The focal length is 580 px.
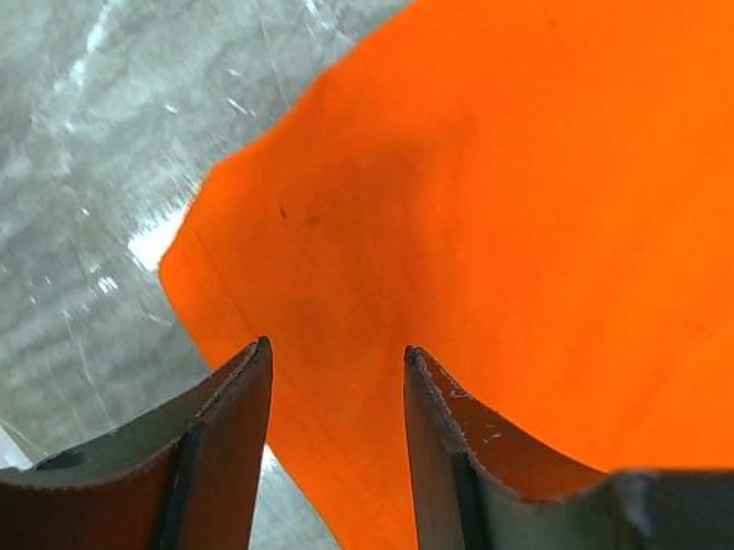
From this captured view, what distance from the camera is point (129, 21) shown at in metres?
0.179

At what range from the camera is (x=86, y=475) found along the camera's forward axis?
0.063 metres

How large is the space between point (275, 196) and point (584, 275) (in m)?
0.115

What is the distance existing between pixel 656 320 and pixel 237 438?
6.90 inches

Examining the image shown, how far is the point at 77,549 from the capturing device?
0.052 meters

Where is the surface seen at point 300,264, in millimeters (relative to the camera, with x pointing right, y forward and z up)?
(-23, 198, 3)

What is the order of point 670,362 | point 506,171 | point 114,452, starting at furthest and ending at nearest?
point 670,362, point 506,171, point 114,452

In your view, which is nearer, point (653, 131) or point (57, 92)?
point (57, 92)

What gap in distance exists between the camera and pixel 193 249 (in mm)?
192

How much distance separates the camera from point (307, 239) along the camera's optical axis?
0.648 feet

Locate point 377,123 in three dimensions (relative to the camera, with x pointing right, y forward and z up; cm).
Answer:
(0.3, 19.5, 5.0)

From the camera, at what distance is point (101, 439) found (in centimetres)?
8.4

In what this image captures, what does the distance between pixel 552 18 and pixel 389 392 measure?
141 millimetres

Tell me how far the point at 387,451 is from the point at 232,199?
10.7cm

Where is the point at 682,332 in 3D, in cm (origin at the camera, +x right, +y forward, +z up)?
(12.1, 22.3, -2.2)

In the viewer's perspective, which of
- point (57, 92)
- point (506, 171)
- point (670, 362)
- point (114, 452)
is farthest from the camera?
point (670, 362)

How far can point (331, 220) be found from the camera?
0.198 meters

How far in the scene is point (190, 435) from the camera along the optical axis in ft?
0.278

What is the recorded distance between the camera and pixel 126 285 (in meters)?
0.191

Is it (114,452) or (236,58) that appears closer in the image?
(114,452)

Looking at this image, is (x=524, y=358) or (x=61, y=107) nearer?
(x=61, y=107)

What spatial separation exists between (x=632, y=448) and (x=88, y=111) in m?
0.232

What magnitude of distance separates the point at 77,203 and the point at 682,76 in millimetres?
211
